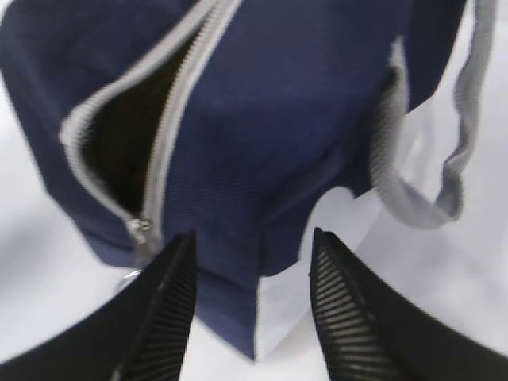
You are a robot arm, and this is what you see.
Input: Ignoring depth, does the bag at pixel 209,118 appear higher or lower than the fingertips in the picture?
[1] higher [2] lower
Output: 1
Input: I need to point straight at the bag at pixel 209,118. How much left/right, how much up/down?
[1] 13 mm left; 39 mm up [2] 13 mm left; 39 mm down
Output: 1
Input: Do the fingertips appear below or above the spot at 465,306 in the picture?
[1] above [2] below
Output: 1
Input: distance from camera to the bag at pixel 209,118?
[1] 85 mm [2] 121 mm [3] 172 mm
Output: 2
